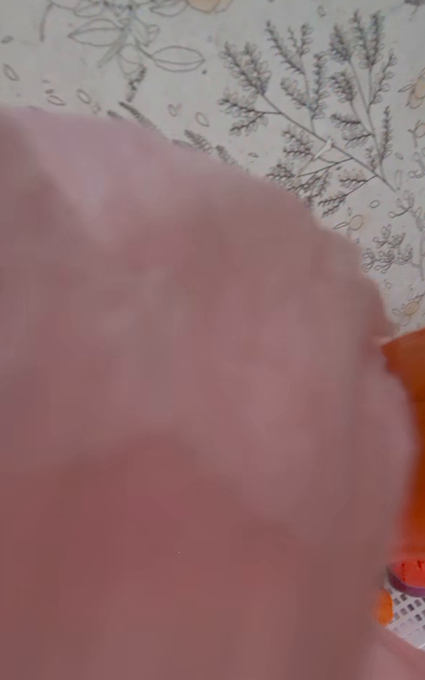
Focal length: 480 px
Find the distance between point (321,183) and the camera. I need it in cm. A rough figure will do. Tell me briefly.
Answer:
Depth: 27 cm.
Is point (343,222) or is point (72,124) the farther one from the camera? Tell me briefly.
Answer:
I'd go with point (343,222).
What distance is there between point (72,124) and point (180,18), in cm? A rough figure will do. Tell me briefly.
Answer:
About 6 cm, straight-line.
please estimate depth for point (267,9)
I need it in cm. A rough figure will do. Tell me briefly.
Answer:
Depth: 21 cm.
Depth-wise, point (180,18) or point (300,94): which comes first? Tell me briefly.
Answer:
Point (180,18) is nearer.
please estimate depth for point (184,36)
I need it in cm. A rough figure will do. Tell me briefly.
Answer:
Estimated at 21 cm.
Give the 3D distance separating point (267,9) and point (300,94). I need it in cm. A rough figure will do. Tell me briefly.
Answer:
Roughly 4 cm in a straight line.
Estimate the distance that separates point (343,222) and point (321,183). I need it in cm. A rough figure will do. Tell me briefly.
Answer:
It's about 3 cm.
